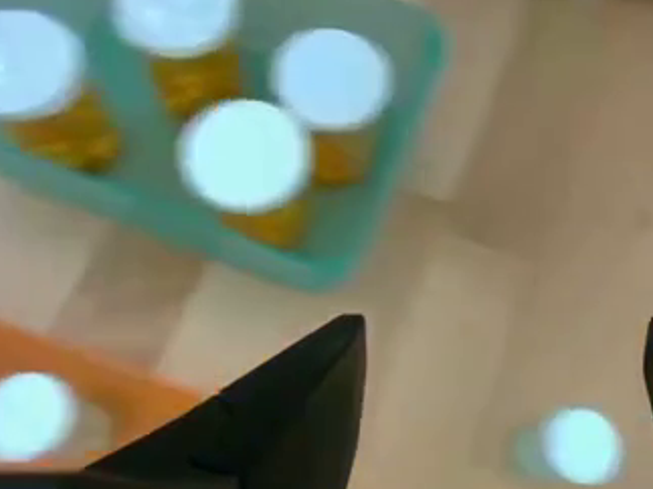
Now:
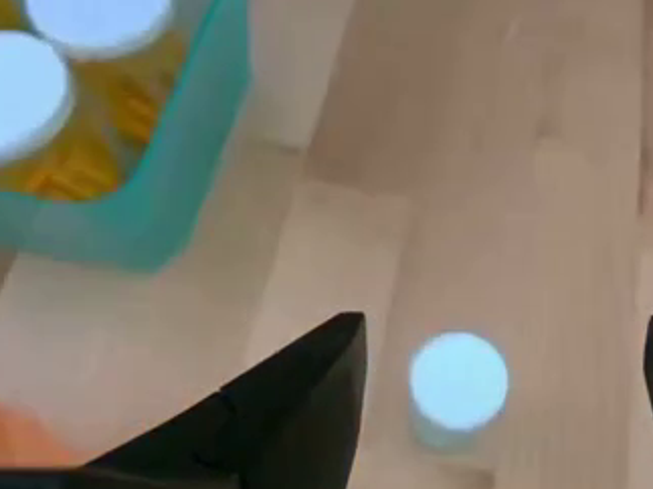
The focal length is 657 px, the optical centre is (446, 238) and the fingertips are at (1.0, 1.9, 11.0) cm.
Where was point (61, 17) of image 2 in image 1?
[304, 95]
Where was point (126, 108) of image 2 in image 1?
[324, 161]
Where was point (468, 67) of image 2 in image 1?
[587, 151]
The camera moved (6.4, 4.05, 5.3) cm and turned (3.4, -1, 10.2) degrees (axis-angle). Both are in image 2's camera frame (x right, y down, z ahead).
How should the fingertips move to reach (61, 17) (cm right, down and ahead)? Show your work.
In image 1: (304, 95)
Lens distortion: small
Corrected for the turn = (304, 95) rotated by (-3.4, 1, -10.2) degrees = (298, 162)
Parallax in x = 298 - 61 = 237 px
Pixels from centre = 298 - 446 = -148 px
Depth = (focal length × move right - pixels from centre × move ahead) / parallax = (657 × 6.4 - (-148) × 5.3) / 237 = (4204.8 - (-784.4)) / 237 = 4989.2 / 237 = 21.1 cm
Right of the camera ≈ -12.5 cm
Down from the camera ≈ -7.2 cm
Offset = (right, down, depth) - fingertips = (-12.5, -7.2, 21.1) - (1.0, 1.9, 11.0) = (-13.5, -9.1, 10.1) cm
Between the fingers? no
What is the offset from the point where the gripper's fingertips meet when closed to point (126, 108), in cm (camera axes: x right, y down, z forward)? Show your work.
In image 1: (324, 161)
Lens distortion: small
Corrected for the turn = (324, 161) rotated by (-3.4, 1, -10.2) degrees = (328, 222)
Parallax in x = 328 - 126 = 202 px
Pixels from centre = 328 - 446 = -118 px
Depth = (focal length × move right - pixels from centre × move ahead) / parallax = (657 × 6.4 - (-118) × 5.3) / 202 = (4204.8 - (-625.4)) / 202 = 4830.2 / 202 = 23.9 cm
Right of the camera = (x - centre x) × depth / focal length = (126 - 446) × 23.9 / 657 = -11.6 cm
Down from the camera = (y - centre y) × depth / focal length = (108 - 238) × 23.9 / 657 = -4.7 cm
Offset = (right, down, depth) - fingertips = (-11.6, -4.7, 23.9) - (1.0, 1.9, 11.0) = (-12.6, -6.6, 12.9) cm
Between the fingers? no
